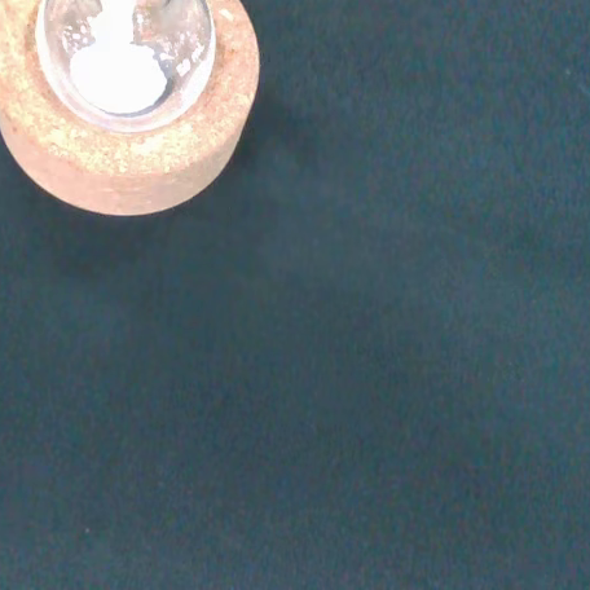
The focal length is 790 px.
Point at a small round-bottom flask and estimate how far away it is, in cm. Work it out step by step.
Pixel: (124, 36)
Opposite edges: (38, 51), (214, 51)
Apparent span = 214 - 38 = 176 px
True span: about 4.9 cm
Distance from the camera = focal length * true span / apparent span = 790 * 4.9 / 176 = 22.0 cm
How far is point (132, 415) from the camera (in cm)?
22.7
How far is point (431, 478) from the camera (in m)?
0.23
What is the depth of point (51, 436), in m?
0.22
